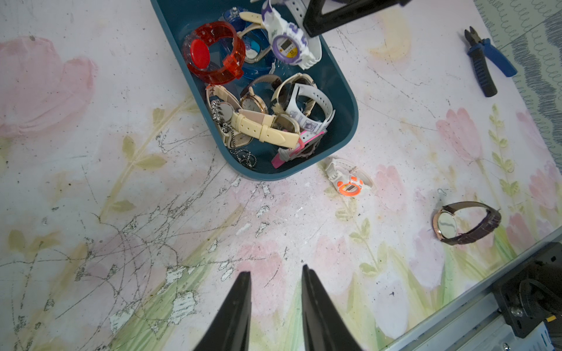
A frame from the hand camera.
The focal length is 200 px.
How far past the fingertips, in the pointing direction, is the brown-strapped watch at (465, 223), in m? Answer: About 0.186 metres
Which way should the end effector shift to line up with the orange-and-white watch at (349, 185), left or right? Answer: Right
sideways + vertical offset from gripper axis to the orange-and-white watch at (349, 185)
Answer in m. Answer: Right: 0.093 metres; down: 0.041 metres
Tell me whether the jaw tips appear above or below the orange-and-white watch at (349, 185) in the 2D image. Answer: Below
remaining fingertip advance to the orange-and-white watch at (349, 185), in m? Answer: About 0.155 metres
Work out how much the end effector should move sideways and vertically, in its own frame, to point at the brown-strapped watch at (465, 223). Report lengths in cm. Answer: Right: 30.6 centimetres; down: 12.7 centimetres
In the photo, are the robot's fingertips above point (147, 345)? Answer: Yes
